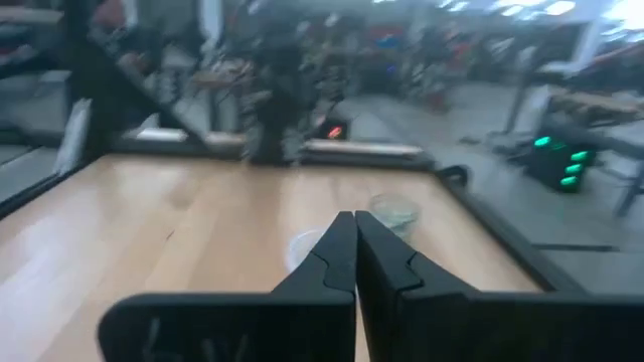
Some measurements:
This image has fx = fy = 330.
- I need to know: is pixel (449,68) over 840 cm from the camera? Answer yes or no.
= no
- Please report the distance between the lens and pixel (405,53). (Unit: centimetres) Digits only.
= 440.1
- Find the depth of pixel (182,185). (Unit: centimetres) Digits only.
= 59.2
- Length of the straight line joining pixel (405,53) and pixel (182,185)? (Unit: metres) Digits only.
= 4.411
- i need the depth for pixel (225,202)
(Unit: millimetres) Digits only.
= 546
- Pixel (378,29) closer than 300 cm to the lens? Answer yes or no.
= no
